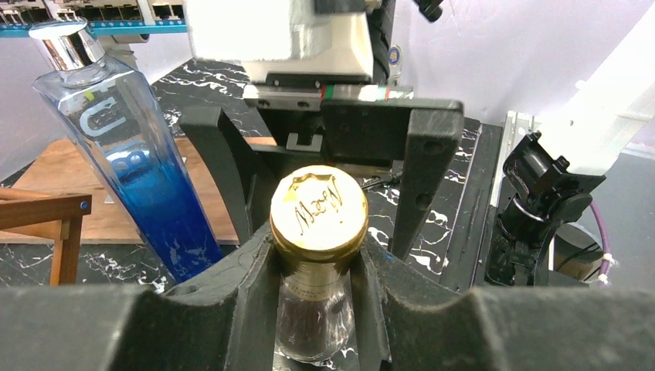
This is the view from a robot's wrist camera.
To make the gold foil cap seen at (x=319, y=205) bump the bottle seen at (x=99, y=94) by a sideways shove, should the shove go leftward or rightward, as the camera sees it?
leftward
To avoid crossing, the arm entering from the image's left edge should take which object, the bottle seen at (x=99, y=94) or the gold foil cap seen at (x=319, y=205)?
the bottle
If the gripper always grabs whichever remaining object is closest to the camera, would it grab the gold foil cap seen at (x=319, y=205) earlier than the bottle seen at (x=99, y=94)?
yes
